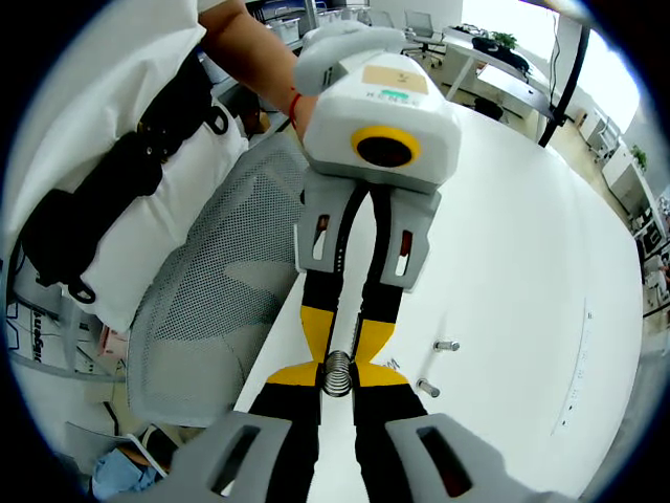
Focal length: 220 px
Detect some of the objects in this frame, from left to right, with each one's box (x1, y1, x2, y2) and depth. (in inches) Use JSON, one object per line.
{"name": "gray mesh chair", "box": [127, 134, 308, 428], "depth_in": 9.7}
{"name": "small metal bolt", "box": [433, 341, 460, 352], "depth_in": 8.9}

